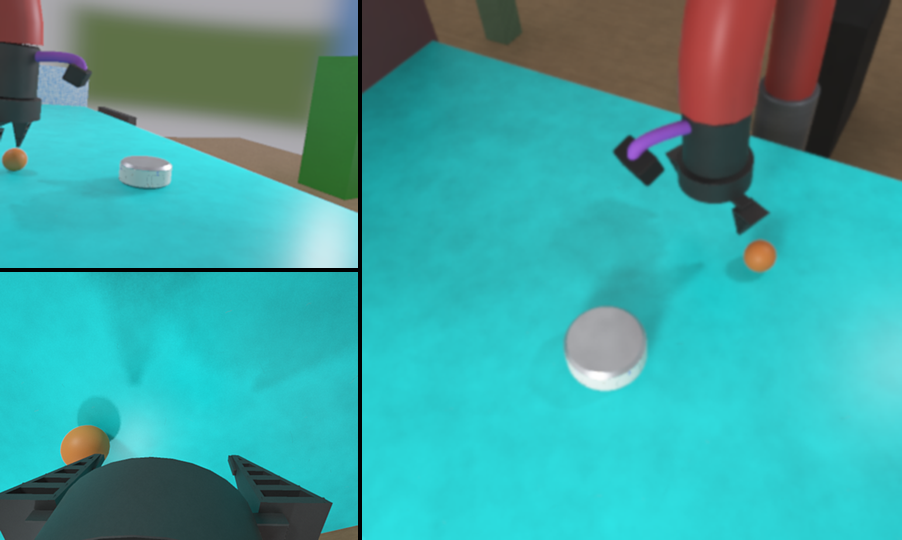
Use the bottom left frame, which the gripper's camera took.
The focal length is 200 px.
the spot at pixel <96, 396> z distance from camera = 0.16 meters.
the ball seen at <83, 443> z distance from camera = 0.15 meters.
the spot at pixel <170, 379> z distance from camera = 0.16 meters.
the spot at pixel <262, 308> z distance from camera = 0.13 meters.
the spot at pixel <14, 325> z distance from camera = 0.14 meters.
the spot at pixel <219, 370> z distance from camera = 0.15 meters.
